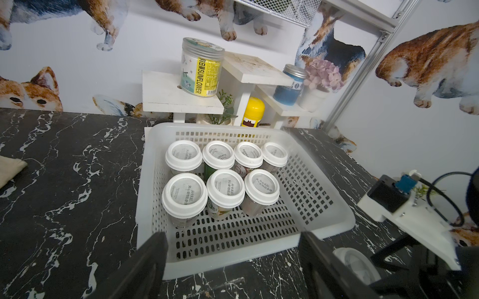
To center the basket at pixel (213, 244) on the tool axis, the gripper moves 3.6 cm left and 19.0 cm down.
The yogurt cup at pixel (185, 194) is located 18.9 cm from the end effector's fingertips.
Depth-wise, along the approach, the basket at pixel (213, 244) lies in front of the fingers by 12.8 cm.
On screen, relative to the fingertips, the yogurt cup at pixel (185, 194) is higher.
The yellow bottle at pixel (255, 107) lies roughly 41.2 cm from the fingertips.
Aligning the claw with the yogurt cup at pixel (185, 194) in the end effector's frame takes 7.8 cm left and 9.7 cm down.
